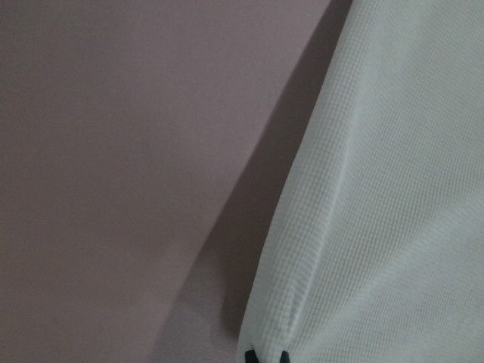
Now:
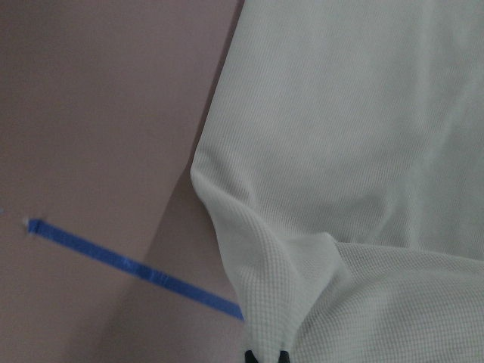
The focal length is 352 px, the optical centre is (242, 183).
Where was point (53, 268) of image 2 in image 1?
out of view
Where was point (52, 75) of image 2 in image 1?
out of view
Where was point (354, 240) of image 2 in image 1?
out of view
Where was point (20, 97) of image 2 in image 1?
out of view
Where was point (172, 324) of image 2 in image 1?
out of view
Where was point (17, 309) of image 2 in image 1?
out of view
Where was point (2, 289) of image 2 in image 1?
out of view
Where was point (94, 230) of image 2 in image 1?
out of view
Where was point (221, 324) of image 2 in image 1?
out of view
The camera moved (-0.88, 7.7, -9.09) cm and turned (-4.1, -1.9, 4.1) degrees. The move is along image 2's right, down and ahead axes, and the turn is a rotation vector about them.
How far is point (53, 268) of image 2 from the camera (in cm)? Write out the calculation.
Match in image 1: out of view, so can't triangulate
Estimated depth ~ 24.8 cm
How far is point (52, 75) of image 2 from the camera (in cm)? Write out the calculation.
Match in image 1: out of view, so can't triangulate
Estimated depth ~ 24.3 cm
